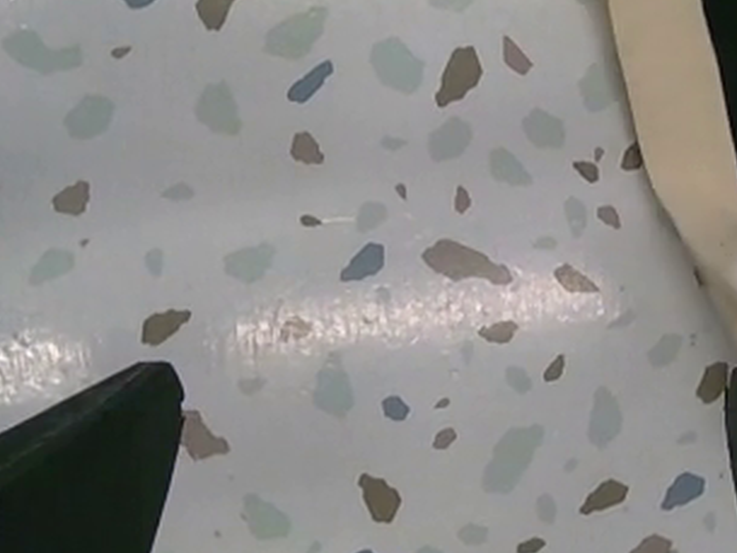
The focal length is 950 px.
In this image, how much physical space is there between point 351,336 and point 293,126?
0.068m

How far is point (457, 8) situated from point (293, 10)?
0.050 metres

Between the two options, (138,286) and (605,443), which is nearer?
(138,286)

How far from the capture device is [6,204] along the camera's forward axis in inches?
10.80

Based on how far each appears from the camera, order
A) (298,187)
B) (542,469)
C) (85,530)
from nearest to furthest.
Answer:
(85,530) → (298,187) → (542,469)

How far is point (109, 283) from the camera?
28.4 centimetres

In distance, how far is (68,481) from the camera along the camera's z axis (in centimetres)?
11.5

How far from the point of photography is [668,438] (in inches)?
13.11

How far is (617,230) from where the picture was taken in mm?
312

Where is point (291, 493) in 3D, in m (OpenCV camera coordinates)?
(-0.023, 0.068, 0.309)

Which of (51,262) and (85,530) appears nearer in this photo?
(85,530)

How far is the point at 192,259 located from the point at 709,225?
0.172 meters

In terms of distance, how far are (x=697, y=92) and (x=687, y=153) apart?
0.021 meters

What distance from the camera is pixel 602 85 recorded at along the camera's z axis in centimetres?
30.0

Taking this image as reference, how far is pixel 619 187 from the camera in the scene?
309 mm

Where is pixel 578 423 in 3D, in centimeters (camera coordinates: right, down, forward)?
(7.3, 5.1, 32.5)

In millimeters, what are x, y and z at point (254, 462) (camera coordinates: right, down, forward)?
(-34, 57, 304)

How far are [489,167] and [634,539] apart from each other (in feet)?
0.489

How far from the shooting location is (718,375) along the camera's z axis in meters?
0.332

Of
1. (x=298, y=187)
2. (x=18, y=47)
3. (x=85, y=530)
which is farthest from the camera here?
(x=298, y=187)

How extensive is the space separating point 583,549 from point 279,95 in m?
0.191

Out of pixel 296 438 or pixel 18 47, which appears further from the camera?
pixel 296 438

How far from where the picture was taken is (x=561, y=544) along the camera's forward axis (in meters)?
0.333
